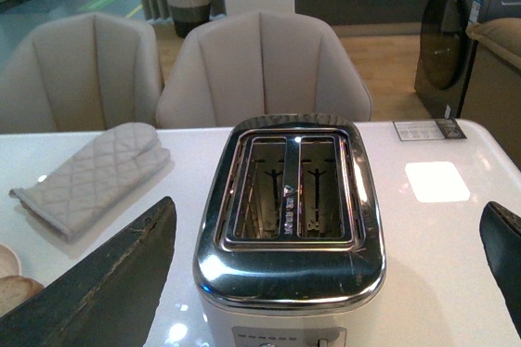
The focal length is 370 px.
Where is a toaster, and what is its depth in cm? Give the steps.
Position in the image: (290, 255)
Edge pixels: (200, 231), (381, 231)
Apparent size = 381 - 200 = 181 px
Real size ≈ 15.0 cm
Distance = focal length * real size / apparent size = 370 * 15.0 / 181 = 30.7 cm
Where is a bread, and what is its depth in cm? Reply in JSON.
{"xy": [17, 288], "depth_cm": 40.1}
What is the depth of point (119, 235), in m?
0.082
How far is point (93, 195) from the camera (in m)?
0.579
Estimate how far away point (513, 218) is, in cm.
9.1
